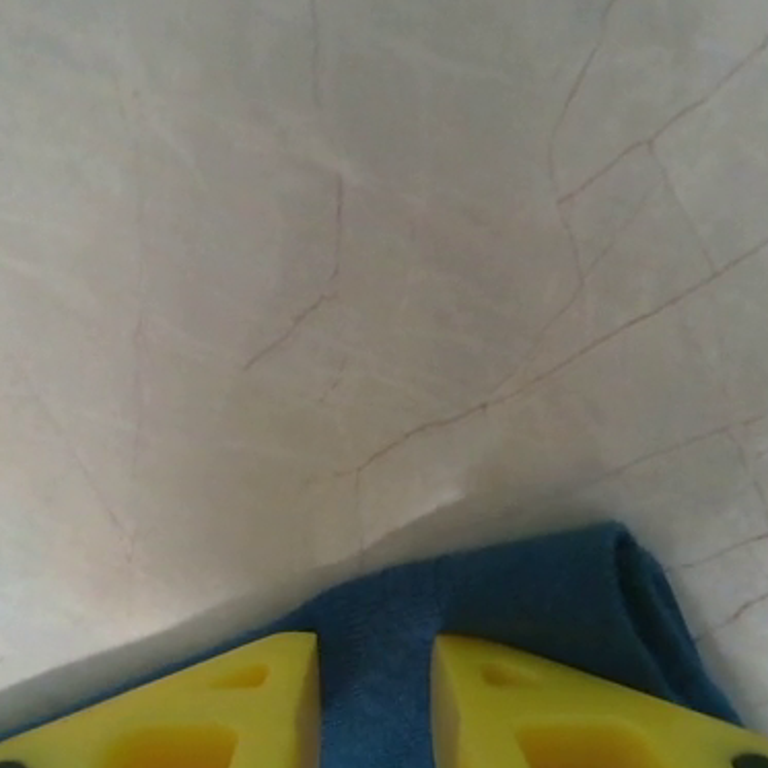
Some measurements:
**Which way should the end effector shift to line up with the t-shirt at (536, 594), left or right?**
right

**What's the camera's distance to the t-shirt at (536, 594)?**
approximately 8.6 centimeters

